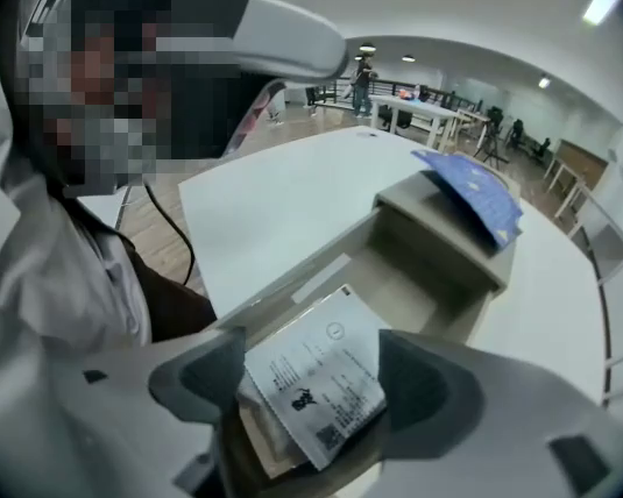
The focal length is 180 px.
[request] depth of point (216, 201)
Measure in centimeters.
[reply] 25.1
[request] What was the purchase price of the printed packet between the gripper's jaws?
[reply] The photo cannot show its price.
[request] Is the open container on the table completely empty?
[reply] No, it is not.
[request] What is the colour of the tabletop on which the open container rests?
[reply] White.
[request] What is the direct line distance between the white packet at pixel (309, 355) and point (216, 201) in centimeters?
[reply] 25.0
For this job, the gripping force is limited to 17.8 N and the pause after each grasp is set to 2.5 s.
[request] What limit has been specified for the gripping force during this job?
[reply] The gripping force is limited to 17.8 N.
